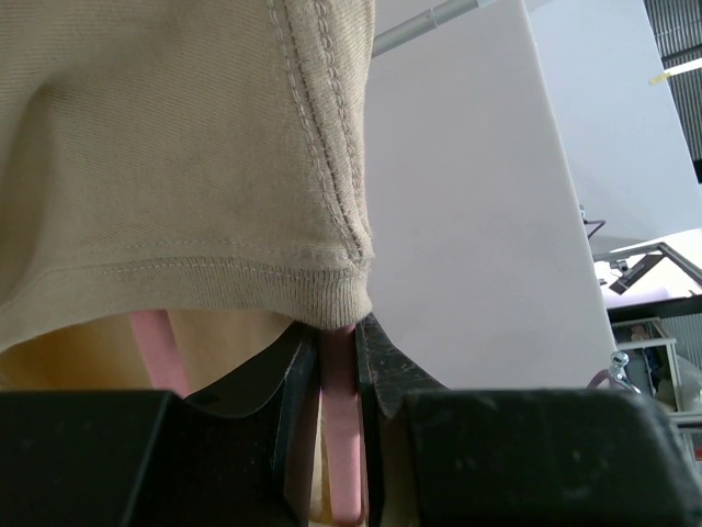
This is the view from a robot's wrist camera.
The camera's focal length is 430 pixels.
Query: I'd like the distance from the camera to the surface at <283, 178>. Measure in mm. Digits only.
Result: 111
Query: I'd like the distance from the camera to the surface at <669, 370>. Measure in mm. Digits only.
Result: 3067
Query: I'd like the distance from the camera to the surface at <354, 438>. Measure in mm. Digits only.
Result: 133
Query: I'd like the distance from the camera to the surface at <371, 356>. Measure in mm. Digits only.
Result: 98
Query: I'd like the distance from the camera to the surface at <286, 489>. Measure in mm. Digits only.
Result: 73
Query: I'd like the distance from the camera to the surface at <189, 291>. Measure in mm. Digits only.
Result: 125
